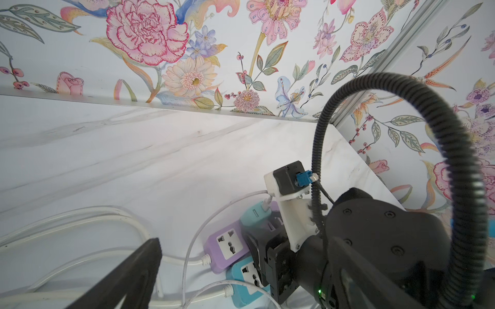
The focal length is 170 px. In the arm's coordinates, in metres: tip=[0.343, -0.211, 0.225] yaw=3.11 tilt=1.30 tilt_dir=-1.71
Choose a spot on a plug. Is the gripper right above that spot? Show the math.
Plug: at (225, 247)
Spot straight below the gripper: (191, 305)
Gap right in the picture ≈ 0.034 m
Gap up in the picture ≈ 0.062 m
Picture right, in the arm's axes = (cos(yaw), sin(yaw)) = (cos(3.11), sin(3.11)) = (-1.000, 0.032)
Picture up, in the arm's axes = (-sin(yaw), cos(yaw)) = (-0.032, -1.000)
Move = gap right × picture right + gap up × picture up = 0.034 × (-1.000, 0.032) + 0.062 × (-0.032, -1.000) = (-0.036, -0.061) m
Target = tip + move = (0.343, -0.211) + (-0.036, -0.061) = (0.307, -0.272) m
Distance to move = √((-0.036)² + (-0.061)²) = 0.071 m
Lined up (within 0.02 m)? 0.071 ≥ 0.02, so no
